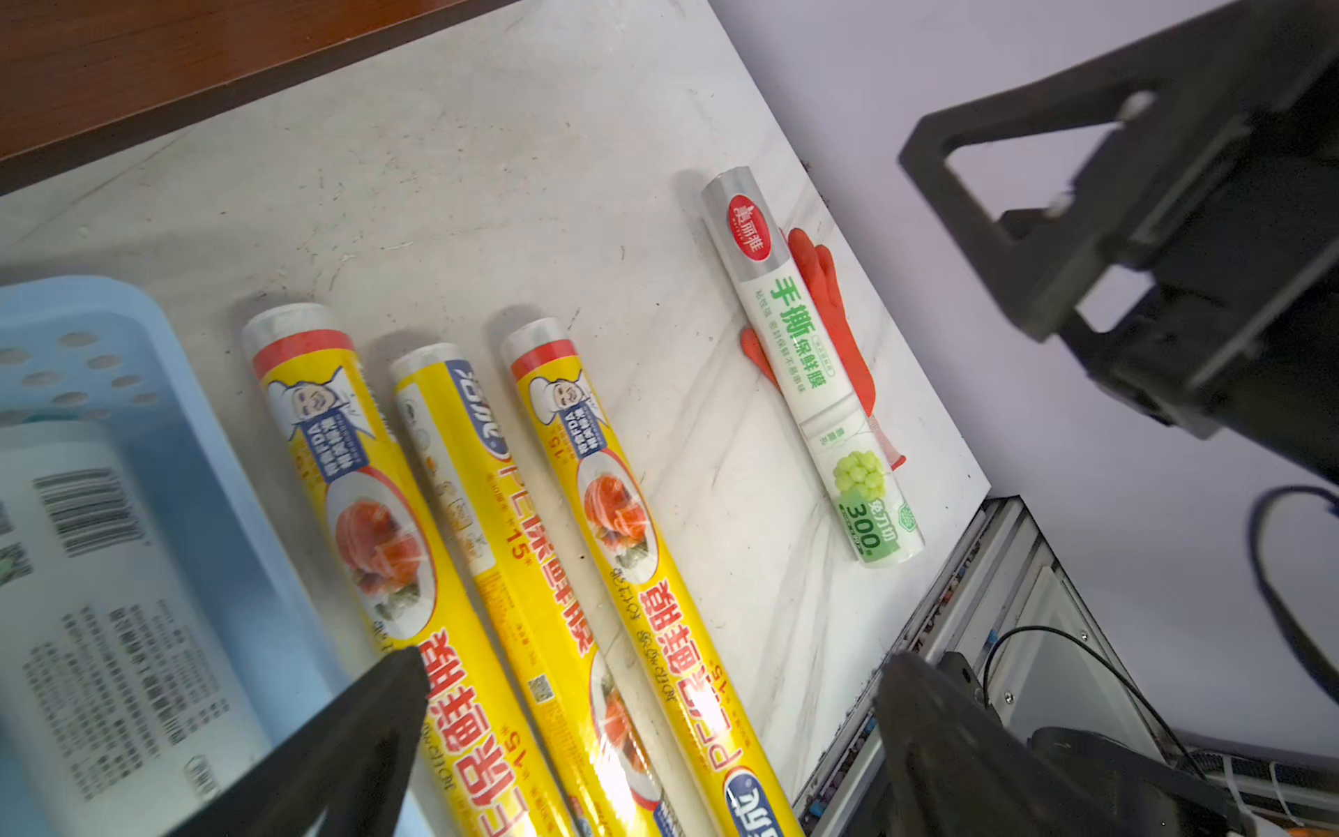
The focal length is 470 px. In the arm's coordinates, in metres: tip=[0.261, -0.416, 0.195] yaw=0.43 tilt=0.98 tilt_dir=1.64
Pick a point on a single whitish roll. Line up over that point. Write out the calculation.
Single whitish roll: pixel (811, 363)
Where the gripper would land: (511, 657)
Offset right in the image: about 0.192 m
Offset up in the image: about 0.181 m
Image right, in the arm's axes = (cos(yaw), sin(yaw)) = (cos(0.43), sin(0.43)) = (0.909, 0.417)
Image up, in the arm's axes = (-sin(yaw), cos(yaw)) = (-0.417, 0.909)
Move = offset right * image right + offset up * image up = 0.192 * (0.909, 0.417) + 0.181 * (-0.417, 0.909) = (0.099, 0.245) m
Goal = tip + move = (0.261, -0.416) + (0.099, 0.245) = (0.360, -0.171) m
Length of the move = sqrt(0.099^2 + 0.245^2) = 0.264 m
Lined up already (within 0.02 m)? 0.264 >= 0.02, so no
